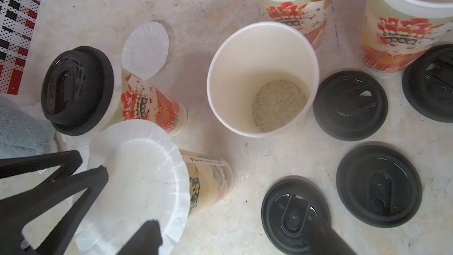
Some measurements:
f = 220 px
**Which way in the image would the uncovered cup @ (266,53) need to slide to cover the black lid @ (450,83), left or right?**
right

**To pass between the uncovered cup @ (266,53) and the black lid @ (450,83) without going around either, which side of the uncovered cup @ (266,53) should the fingers skim past, right or left?**
right

